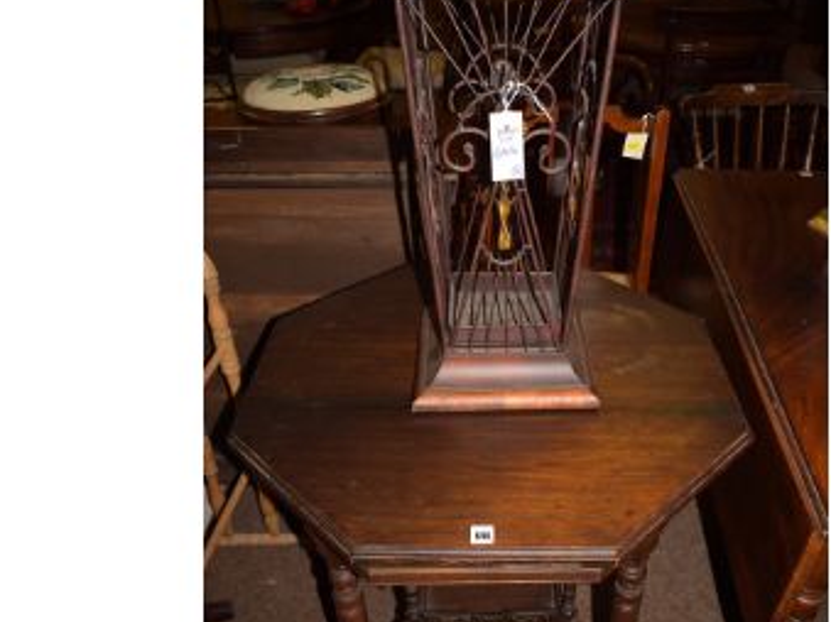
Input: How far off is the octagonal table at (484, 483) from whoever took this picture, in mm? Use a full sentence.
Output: In camera coordinates, the octagonal table at (484, 483) has a depth of 1266 mm.
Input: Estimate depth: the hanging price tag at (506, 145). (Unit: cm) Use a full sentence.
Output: The camera is separated from the hanging price tag at (506, 145) by 119.3 cm.
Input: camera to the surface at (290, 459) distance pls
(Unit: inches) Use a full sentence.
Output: Along the camera's viewing axis, the surface at (290, 459) is 50.9 in out.
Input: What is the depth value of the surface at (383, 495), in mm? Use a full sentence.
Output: The surface at (383, 495) is at a depth of 1248 mm.
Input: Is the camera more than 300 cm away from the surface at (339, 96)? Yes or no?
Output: no
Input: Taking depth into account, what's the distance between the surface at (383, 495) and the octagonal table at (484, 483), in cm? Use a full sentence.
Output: Measured point to point, the surface at (383, 495) and the octagonal table at (484, 483) are 13.4 cm apart.
